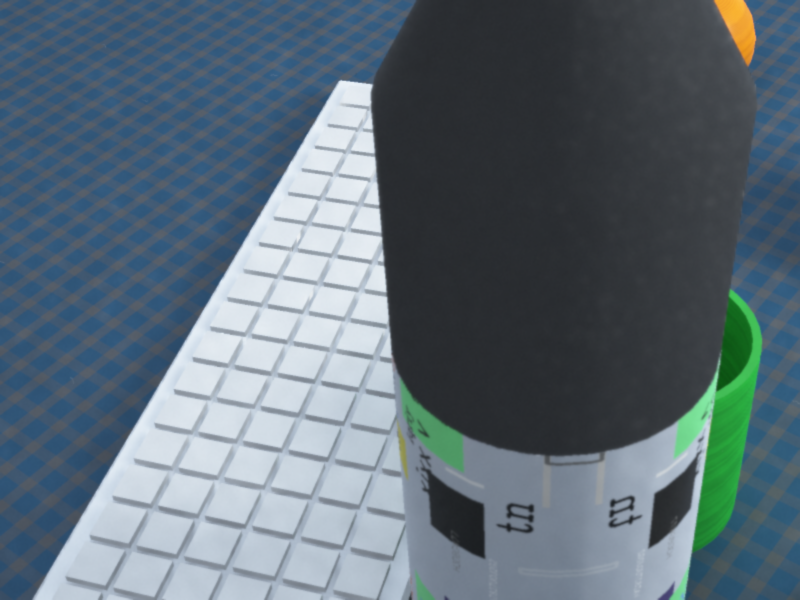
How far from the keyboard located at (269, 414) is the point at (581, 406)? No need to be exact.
about 24 centimeters

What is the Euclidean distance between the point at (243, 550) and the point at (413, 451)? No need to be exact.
about 14 centimeters

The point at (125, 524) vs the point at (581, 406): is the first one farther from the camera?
yes

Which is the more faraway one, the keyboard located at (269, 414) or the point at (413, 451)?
the keyboard located at (269, 414)

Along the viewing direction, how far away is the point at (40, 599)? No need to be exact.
about 48 centimeters

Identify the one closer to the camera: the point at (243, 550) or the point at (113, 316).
the point at (243, 550)

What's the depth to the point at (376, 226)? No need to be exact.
about 62 centimeters

